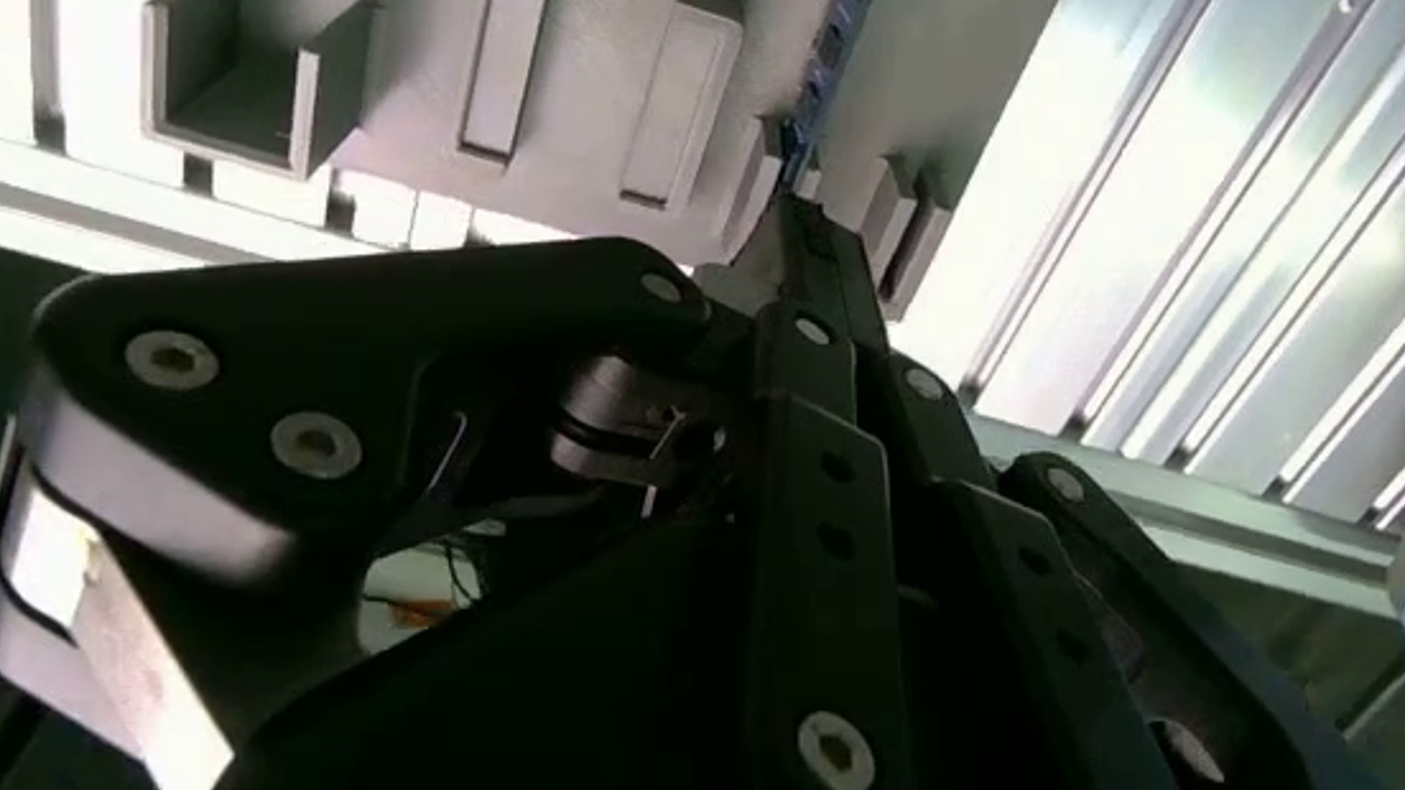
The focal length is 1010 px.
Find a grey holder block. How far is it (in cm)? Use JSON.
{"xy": [279, 113], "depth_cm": 24.6}
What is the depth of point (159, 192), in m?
0.286
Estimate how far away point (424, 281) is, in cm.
9.9
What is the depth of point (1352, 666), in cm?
161.8
